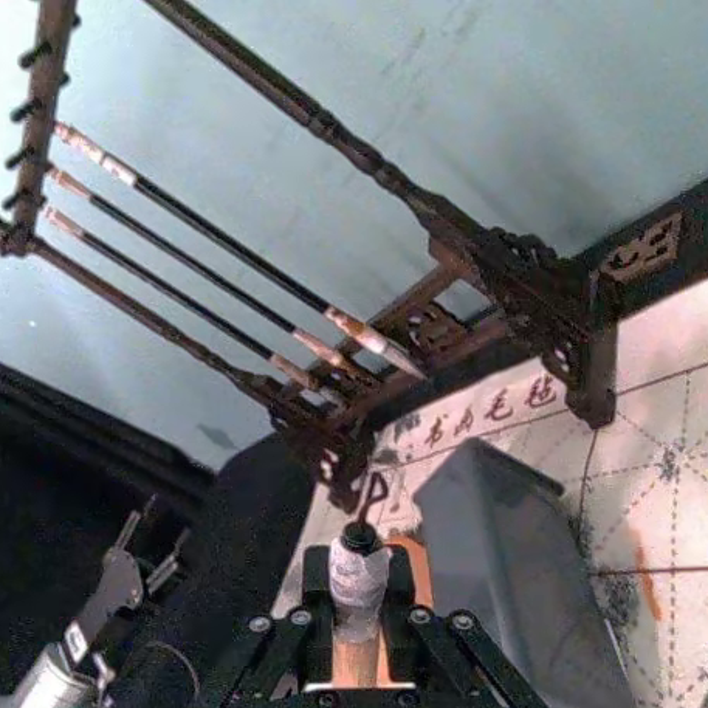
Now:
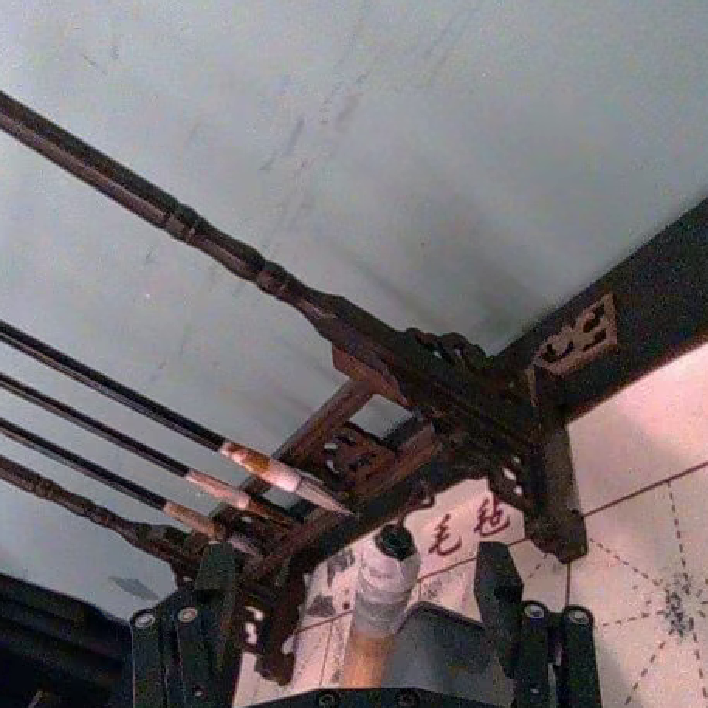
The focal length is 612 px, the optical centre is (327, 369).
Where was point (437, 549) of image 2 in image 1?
[492, 415]
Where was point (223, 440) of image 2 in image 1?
[328, 305]
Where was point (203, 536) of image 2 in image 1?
[299, 386]
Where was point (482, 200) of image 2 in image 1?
[577, 117]
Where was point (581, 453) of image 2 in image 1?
[625, 346]
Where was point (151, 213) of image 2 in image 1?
[298, 114]
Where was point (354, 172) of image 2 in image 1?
[464, 82]
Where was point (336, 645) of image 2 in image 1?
[397, 487]
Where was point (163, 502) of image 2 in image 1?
[270, 354]
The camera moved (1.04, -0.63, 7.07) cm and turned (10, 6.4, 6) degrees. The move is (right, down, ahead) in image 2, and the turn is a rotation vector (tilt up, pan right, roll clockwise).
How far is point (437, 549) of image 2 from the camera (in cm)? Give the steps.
In image 1: (492, 415)
Lens distortion: small
Without the rotation = (492, 415) rotated by (-10, -6.4, -6) degrees = (433, 508)
Shift in y = 508 − 549 = -41 px
Pixels from centre = 508 − 369 = 139 px
Depth = (focal length × move down − pixels from centre × move ahead) / shift = (612 × (-0.63) − 139 × 7.07) / (-41) = (-385.56 − 982.73) / (-41) = -1368.29 / (-41) = 33.4 cm
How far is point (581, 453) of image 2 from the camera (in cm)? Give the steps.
In image 1: (625, 346)
Lens distortion: small
Without the rotation = (625, 346) rotated by (-10, -6.4, -6) degrees = (547, 425)
Shift in x = 547 − 581 = -34 px
Pixels from centre = 547 − 327 = 220 px
Depth = (focal length × move right − pixels from centre × move ahead) / shift = (612 × 1.04 − 220 × 7.07) / (-34) = (636.48 − 1555.4) / (-34) = -918.92 / (-34) = 27.0 cm
